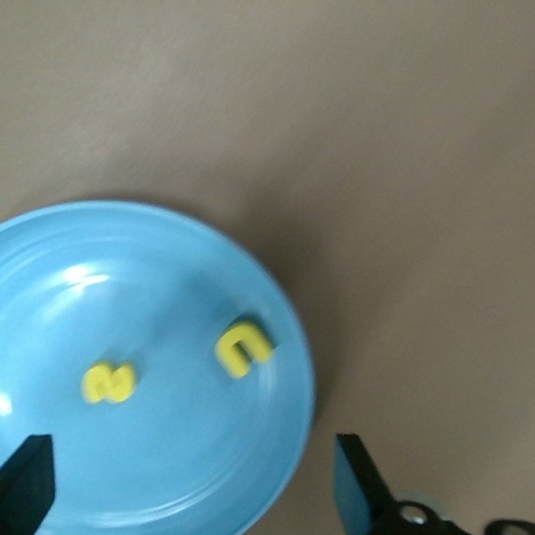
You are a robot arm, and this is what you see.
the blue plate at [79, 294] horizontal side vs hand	left
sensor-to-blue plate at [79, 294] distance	23.4 cm
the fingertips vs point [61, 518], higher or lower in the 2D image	higher
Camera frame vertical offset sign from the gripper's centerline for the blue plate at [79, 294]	up
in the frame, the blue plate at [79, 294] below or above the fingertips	above
